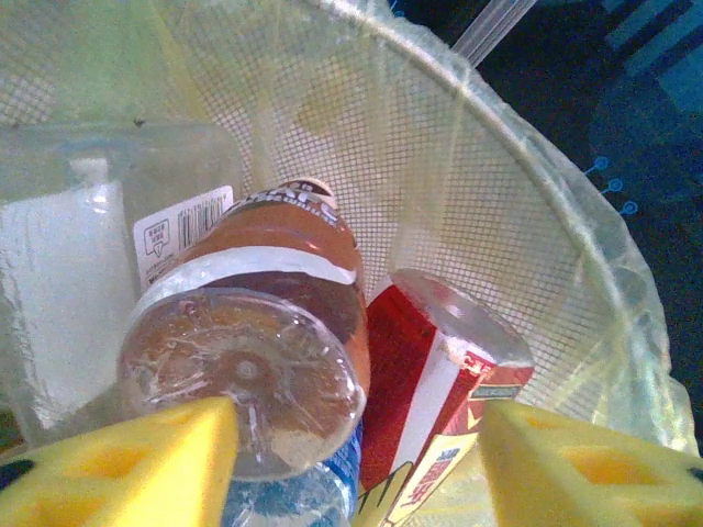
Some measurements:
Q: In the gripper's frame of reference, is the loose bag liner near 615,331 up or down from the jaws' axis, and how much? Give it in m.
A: Down: 0.025 m
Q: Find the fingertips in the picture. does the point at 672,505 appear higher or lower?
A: Lower
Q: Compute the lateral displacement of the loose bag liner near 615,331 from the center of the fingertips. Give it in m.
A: Right: 0.100 m
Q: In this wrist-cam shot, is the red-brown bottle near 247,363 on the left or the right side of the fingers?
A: Left
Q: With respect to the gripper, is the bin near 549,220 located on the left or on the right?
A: Right
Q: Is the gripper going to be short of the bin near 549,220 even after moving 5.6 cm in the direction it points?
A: Yes
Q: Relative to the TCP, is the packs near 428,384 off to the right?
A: Yes
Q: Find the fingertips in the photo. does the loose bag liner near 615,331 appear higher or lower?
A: Higher
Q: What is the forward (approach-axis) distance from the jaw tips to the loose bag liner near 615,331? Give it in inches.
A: ~2.7 in
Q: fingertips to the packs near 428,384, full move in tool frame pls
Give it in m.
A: Right: 0.027 m, then down: 0.040 m, then forward: 0.055 m
